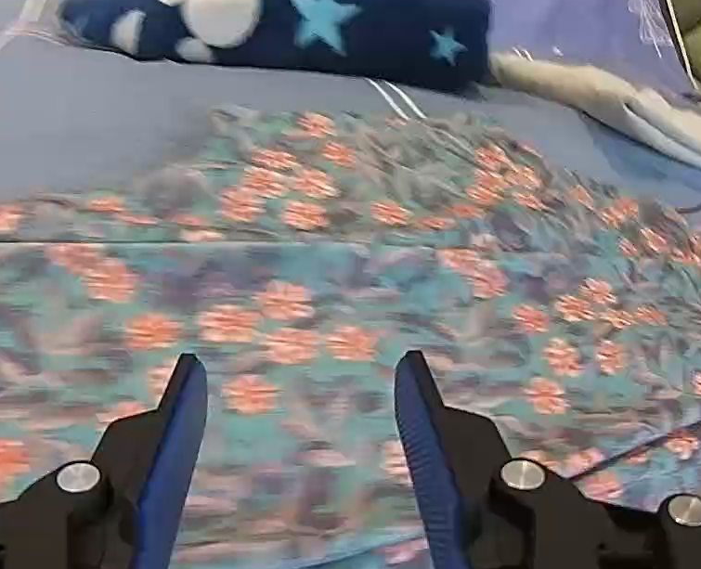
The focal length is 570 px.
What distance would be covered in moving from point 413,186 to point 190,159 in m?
0.12

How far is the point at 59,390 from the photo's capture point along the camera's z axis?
0.582ft

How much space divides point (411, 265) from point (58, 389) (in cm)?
15.8

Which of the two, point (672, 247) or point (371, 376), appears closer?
point (371, 376)

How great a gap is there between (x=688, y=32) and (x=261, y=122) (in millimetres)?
1299

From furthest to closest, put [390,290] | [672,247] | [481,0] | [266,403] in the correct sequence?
[481,0] > [672,247] > [390,290] > [266,403]

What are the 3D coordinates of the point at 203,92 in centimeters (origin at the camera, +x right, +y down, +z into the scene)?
(-9.2, -12.1, 33.8)

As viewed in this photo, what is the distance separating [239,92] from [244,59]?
0.260 ft

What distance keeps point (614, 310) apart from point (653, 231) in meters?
0.09

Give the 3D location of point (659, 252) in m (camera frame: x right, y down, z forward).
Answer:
(0.192, -0.016, 0.317)

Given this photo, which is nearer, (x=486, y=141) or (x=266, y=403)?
(x=266, y=403)

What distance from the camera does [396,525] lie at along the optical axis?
173 millimetres

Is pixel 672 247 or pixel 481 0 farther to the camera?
pixel 481 0

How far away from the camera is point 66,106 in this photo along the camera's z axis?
0.30 meters

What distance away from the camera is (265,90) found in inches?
14.22

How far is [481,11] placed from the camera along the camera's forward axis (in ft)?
1.28

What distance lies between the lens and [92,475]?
0.251 feet

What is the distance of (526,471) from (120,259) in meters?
0.18

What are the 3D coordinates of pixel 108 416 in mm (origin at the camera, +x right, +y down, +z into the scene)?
(-80, 46, 176)

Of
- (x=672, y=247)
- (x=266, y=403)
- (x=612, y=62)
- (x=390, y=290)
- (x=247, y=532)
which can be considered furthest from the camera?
(x=612, y=62)

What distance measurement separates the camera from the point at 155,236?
227 millimetres

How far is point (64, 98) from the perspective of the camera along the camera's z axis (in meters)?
0.31

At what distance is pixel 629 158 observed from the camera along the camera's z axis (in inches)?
15.78
